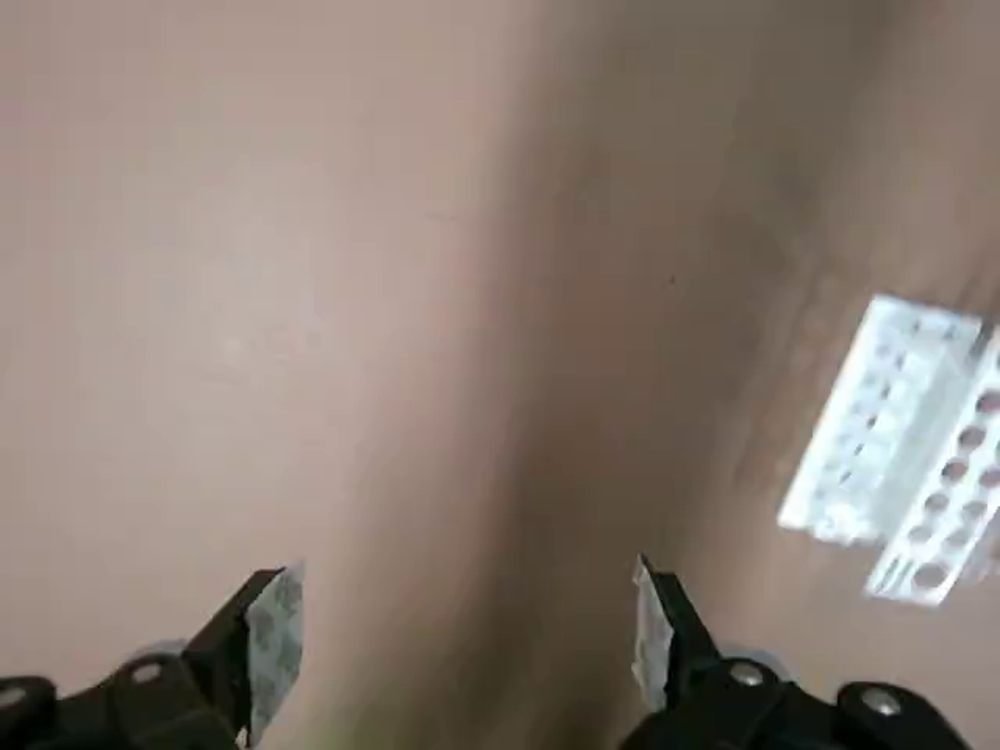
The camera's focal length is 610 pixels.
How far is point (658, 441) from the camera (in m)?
0.520
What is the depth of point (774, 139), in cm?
44.2
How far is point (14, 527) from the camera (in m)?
0.491
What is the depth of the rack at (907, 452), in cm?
51.5
